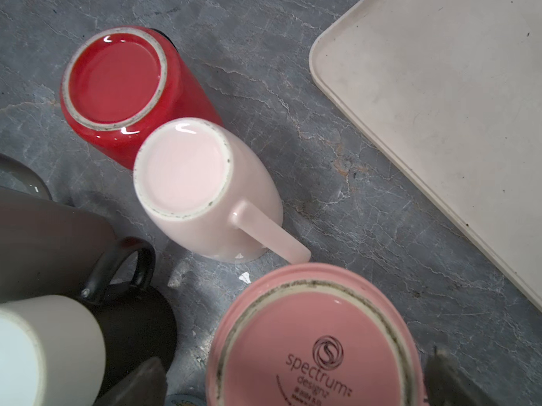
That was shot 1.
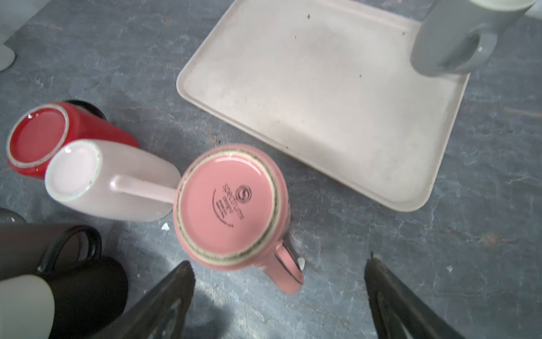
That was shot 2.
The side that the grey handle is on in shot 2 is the right.
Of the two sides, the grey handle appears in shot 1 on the left.
